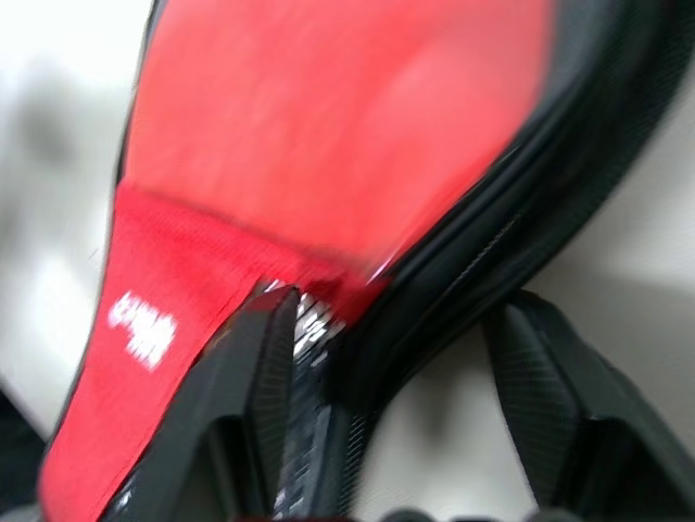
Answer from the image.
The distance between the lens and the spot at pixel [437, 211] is 3.5 in.
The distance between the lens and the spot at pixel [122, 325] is 5.8 in.
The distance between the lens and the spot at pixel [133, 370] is 5.5 in.
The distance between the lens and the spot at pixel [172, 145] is 5.8 in.
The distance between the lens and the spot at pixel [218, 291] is 4.8 in.
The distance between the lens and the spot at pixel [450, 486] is 4.1 in.
